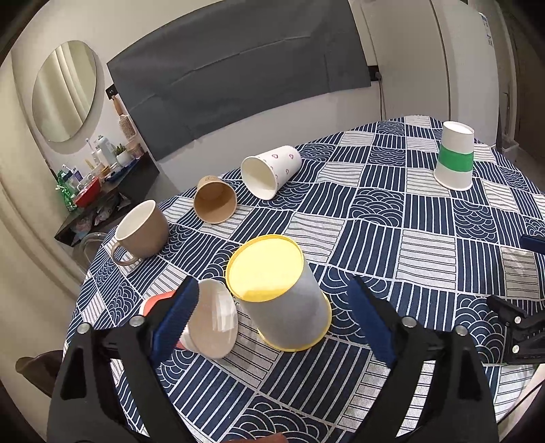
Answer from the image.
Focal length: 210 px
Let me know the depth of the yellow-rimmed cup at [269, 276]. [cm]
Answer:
12.6 cm
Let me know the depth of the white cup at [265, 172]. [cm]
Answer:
32.4 cm
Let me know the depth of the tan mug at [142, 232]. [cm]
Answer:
29.2 cm
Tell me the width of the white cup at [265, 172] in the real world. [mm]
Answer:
62 mm
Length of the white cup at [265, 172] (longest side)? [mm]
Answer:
103 mm
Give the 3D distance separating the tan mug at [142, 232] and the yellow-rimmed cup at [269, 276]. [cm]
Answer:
26.5 cm
